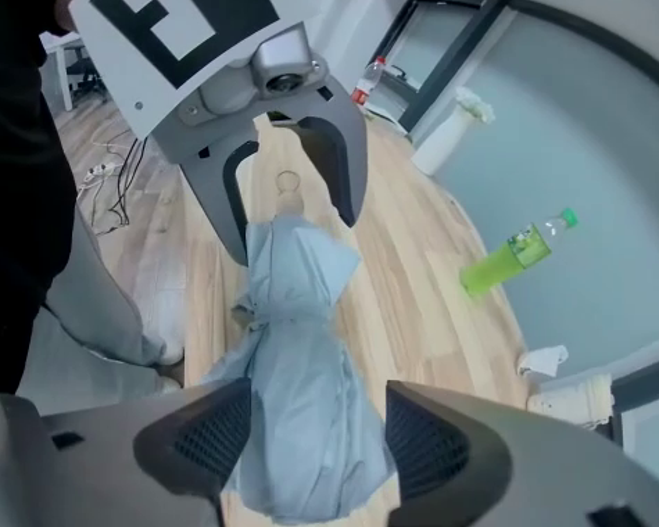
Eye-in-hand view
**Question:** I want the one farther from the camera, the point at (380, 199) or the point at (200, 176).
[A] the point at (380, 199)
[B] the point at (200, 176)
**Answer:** [A] the point at (380, 199)

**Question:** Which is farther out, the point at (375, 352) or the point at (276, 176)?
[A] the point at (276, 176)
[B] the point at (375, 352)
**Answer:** [A] the point at (276, 176)

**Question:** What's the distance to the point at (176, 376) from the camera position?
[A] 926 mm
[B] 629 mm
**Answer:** [B] 629 mm

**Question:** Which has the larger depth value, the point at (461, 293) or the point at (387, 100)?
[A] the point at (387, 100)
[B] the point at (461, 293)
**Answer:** [A] the point at (387, 100)

